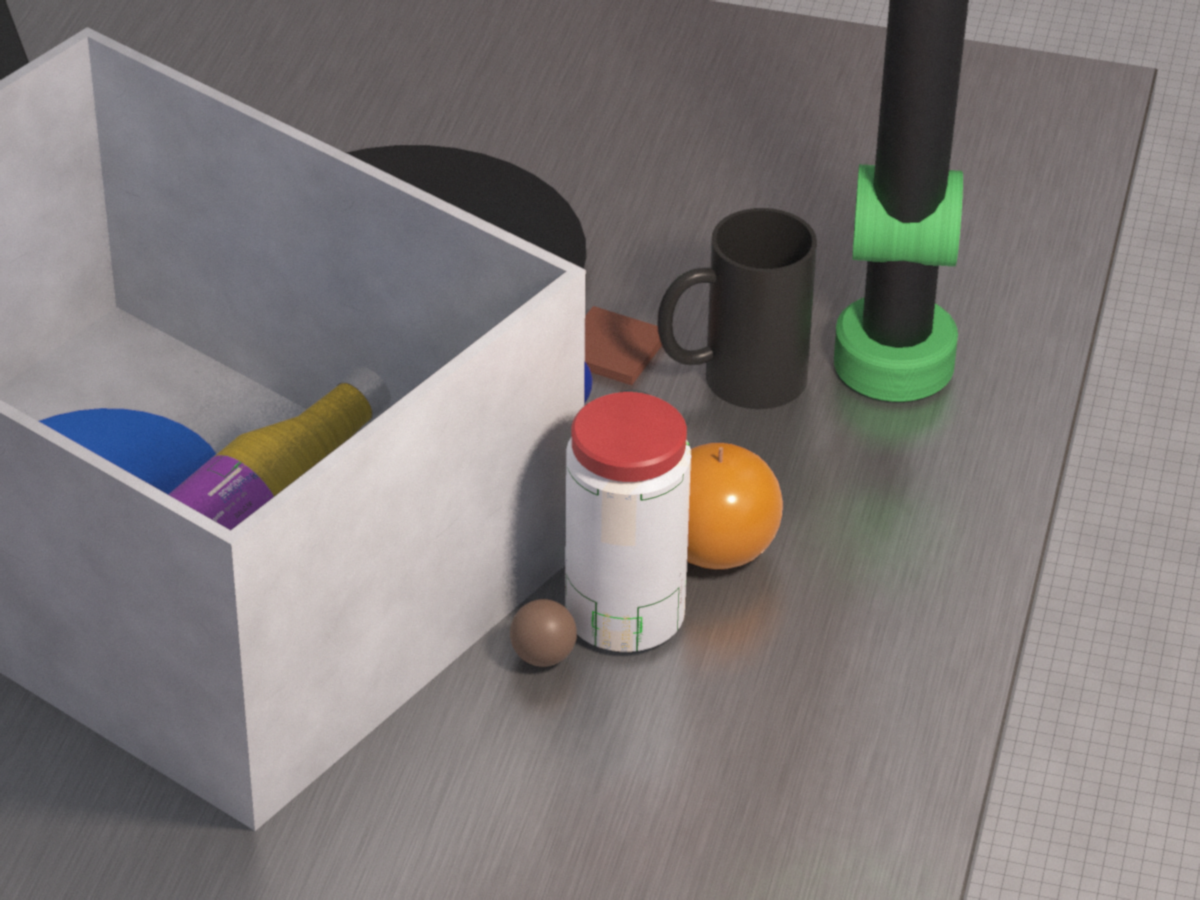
Checking the ball at <543, 632> against pixel <778, 128>, the farther from the camera turns out to be pixel <778, 128>.
Taking depth into account, the mug at <752, 308> and the ball at <543, 632> are 0.3 meters apart.
The image puts the jar at <627, 521> at a depth of 1.9 meters.
The estimated depth of the tile at <618, 345> from the camera is 2.2 meters.
The camera sees pixel <782, 134> at a depth of 2.4 meters.
The distance from the tile at <618, 345> to the jar at <627, 521> is 0.3 meters.
